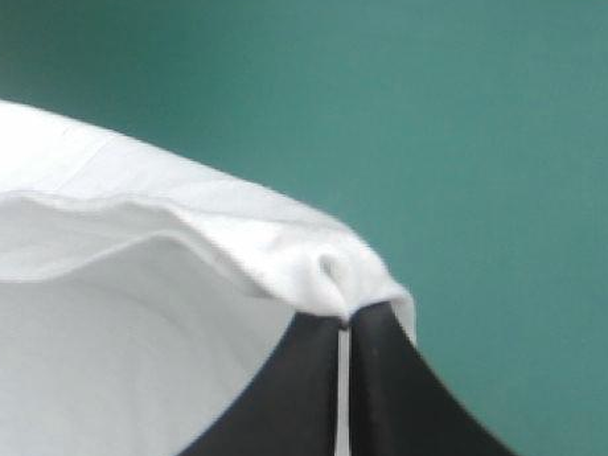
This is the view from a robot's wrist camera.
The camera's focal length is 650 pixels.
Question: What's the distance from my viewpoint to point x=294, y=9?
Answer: It's roughly 406 millimeters from the lens.

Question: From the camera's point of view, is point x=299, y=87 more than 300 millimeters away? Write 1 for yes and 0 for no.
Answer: 1

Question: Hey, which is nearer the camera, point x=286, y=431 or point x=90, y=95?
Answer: Closer: point x=286, y=431

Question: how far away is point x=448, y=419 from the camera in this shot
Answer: About 80 millimeters.

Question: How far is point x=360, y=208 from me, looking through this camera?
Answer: Maybe 363 millimeters.

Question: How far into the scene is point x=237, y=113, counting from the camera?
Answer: Close to 383 millimeters.

